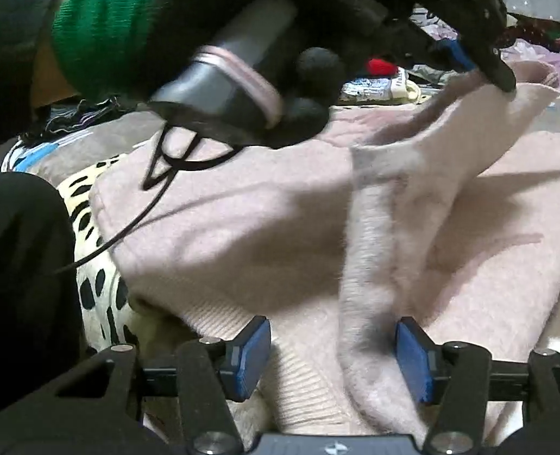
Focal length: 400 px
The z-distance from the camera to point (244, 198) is 289 mm.
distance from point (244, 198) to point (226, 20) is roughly 165 mm
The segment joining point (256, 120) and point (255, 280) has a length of 98 mm.
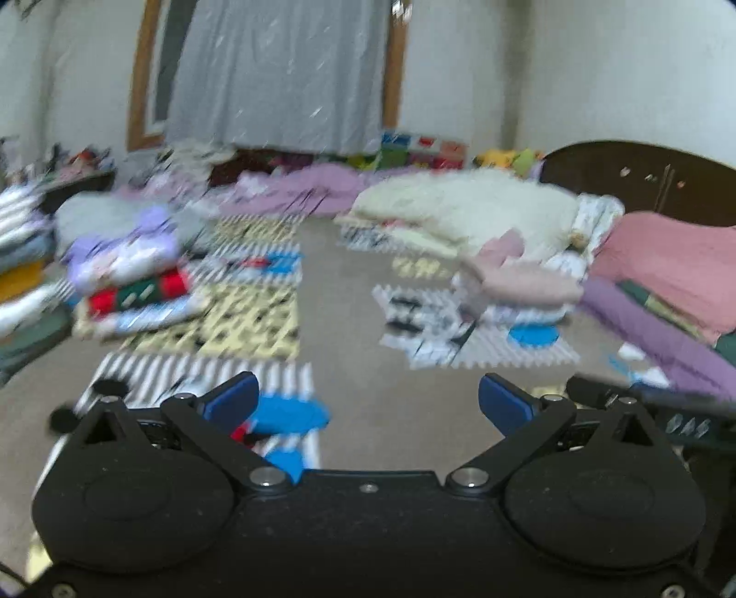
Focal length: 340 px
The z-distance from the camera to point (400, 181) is 1258 mm.
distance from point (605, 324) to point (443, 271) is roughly 452 mm
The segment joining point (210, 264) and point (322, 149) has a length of 1087 mm.
